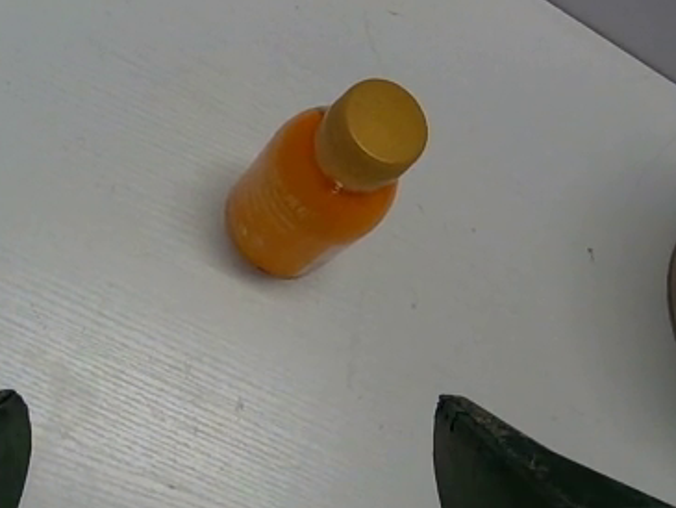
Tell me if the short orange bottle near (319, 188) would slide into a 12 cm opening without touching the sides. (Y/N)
Y

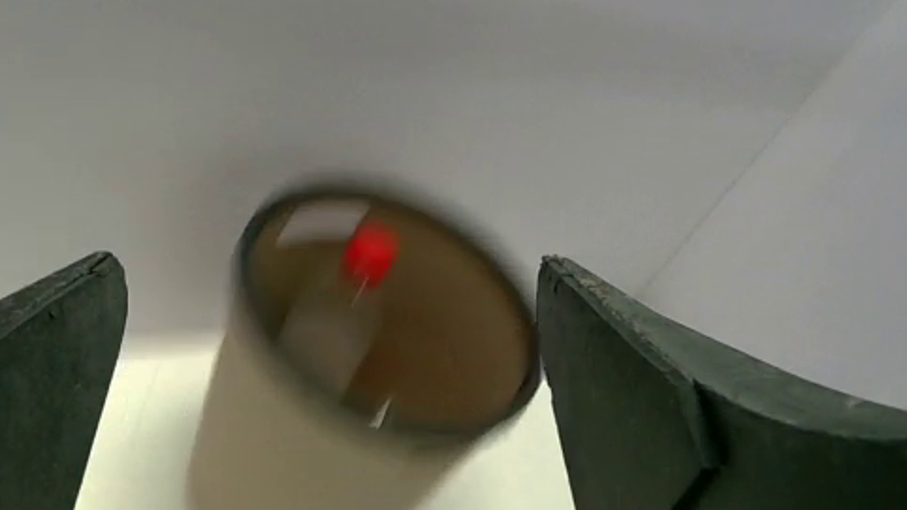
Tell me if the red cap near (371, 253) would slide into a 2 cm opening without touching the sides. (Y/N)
N

